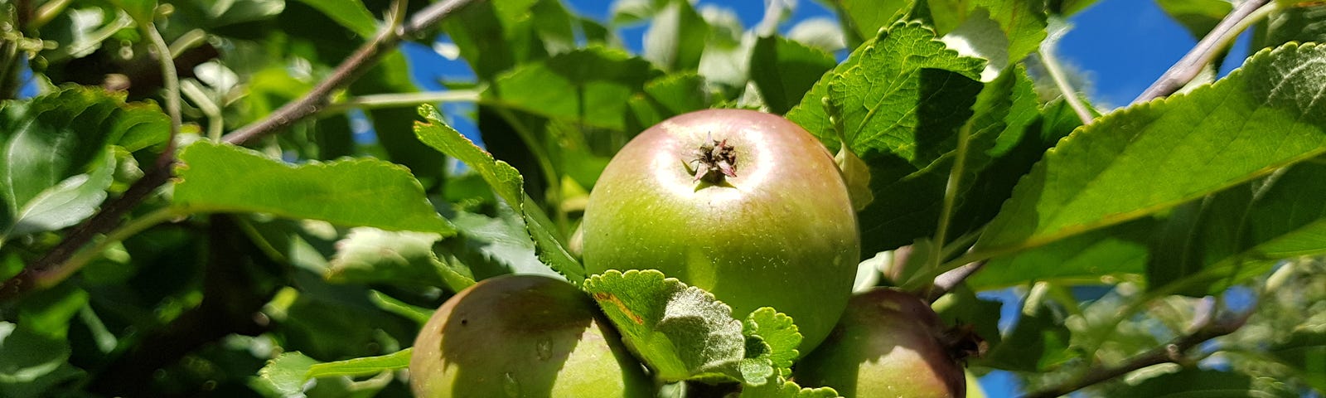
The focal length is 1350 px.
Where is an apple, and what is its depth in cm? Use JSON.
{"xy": [731, 215], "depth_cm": 29.0}
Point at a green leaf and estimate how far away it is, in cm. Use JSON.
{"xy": [302, 189], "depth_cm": 36.5}
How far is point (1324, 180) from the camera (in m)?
0.355
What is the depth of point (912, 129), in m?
0.324
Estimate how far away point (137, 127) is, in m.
0.390
